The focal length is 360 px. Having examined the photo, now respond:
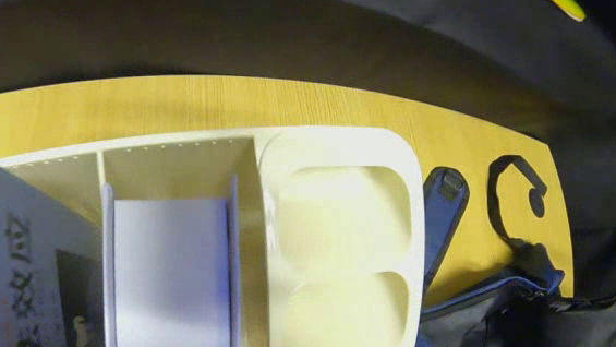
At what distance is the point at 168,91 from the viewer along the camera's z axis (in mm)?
353

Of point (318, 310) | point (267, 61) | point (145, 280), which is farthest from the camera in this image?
point (267, 61)

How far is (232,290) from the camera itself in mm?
94

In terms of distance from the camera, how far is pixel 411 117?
0.491m

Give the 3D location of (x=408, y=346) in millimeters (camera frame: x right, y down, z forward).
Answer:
(76, 119, 199)

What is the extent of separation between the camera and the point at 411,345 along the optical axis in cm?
20.0

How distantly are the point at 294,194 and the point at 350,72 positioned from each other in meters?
0.304

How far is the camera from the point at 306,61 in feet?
1.327

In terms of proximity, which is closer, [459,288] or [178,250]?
[178,250]

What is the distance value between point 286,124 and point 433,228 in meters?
0.227

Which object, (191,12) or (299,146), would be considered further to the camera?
(191,12)

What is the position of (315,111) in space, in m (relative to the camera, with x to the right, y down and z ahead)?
(0.013, -0.084, 0.413)

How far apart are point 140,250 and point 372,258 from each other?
0.139 meters

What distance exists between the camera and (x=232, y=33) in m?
0.342

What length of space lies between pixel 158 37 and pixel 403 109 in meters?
0.335

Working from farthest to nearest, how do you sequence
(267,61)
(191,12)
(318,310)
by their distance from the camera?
(267,61)
(191,12)
(318,310)

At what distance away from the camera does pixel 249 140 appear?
0.592ft

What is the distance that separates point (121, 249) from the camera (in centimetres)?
8.7

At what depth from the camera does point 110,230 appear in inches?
3.44

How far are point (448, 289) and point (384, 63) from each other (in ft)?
1.043

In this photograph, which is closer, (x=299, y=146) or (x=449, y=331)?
(x=299, y=146)

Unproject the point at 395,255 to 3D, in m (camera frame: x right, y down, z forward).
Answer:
(0.054, 0.051, 0.200)

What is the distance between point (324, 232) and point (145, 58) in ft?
1.005
